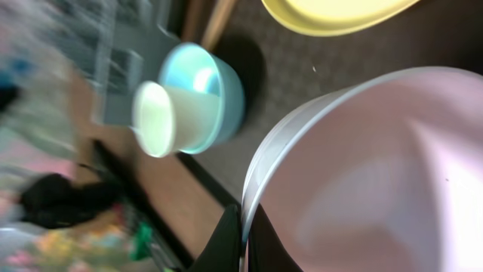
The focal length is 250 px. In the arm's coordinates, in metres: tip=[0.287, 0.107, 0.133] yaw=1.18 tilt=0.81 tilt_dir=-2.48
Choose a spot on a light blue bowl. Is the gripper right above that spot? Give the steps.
Light blue bowl: at (195, 72)
Going straight down, the gripper lands at: (286, 203)
Offset right in the image ≈ -0.194 m
Offset up in the image ≈ 0.102 m
Image right, in the arm's axes = (cos(yaw), sin(yaw)) = (cos(1.18), sin(1.18)) = (0.381, 0.925)
Image up, in the arm's axes = (-sin(yaw), cos(yaw)) = (-0.925, 0.381)
Move = offset right × image right + offset up × image up = -0.194 × (0.381, 0.925) + 0.102 × (-0.925, 0.381) = (-0.168, -0.141) m
Target = tip + move = (0.287, 0.107) + (-0.168, -0.141) = (0.119, -0.034) m
Length of the move = √((-0.168)² + (-0.141)²) = 0.219 m
Lined up (within 0.02 m)? 0.219 ≥ 0.02, so no
